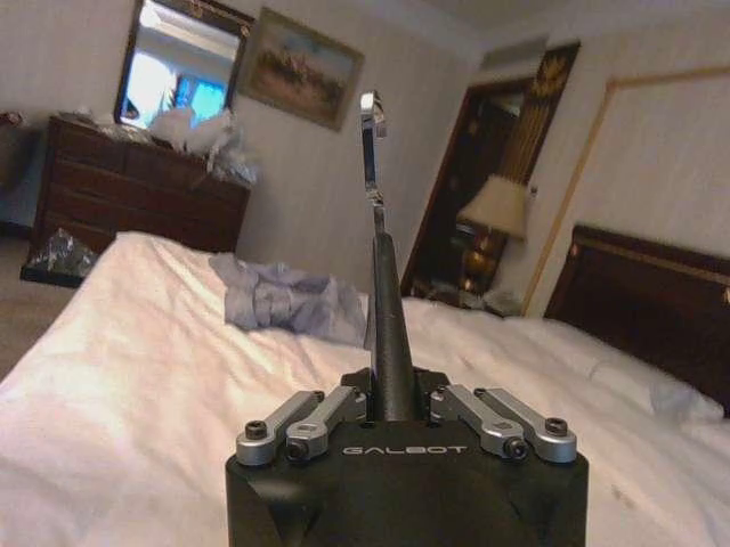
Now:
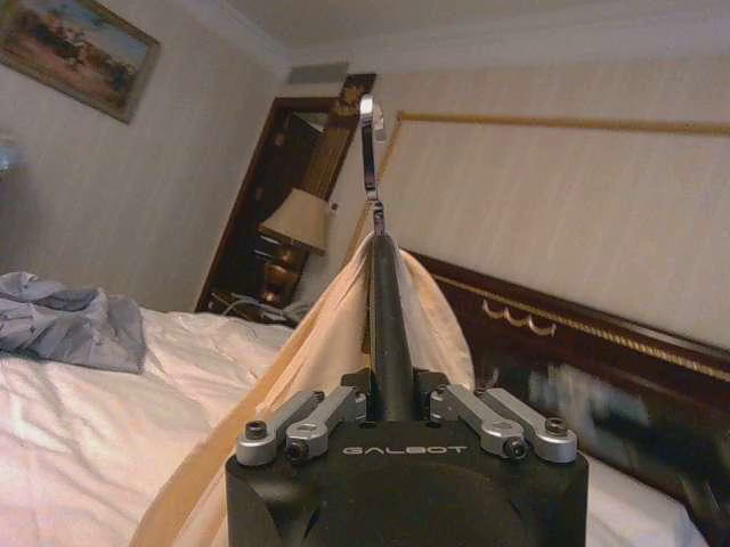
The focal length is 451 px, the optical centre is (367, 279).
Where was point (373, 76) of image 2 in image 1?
[577, 45]
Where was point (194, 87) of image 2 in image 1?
[393, 89]
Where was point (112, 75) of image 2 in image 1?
[326, 92]
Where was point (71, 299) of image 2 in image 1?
[313, 284]
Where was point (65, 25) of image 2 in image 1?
[292, 56]
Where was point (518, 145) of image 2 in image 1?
out of view
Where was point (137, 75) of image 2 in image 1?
[345, 88]
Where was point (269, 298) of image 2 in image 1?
[467, 285]
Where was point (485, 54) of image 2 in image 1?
out of view
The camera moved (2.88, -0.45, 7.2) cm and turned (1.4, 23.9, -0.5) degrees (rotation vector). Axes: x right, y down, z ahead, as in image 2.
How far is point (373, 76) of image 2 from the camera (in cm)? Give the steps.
In image 1: (577, 45)
Lens distortion: small
Corrected for the turn = (577, 45) rotated by (-1.4, -23.9, 0.5) degrees = (376, 81)
Disparity in y = 81 - 76 = 5 px, too small to triangulate
Depth ≈ 304.8 cm
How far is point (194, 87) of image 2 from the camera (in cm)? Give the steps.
In image 1: (393, 89)
Lens distortion: small
Corrected for the turn = (393, 89) rotated by (-1.4, -23.9, 0.5) degrees = (200, 89)
Disparity in x = 200 - 194 = 6 px, too small to triangulate
Depth ≈ 342.1 cm
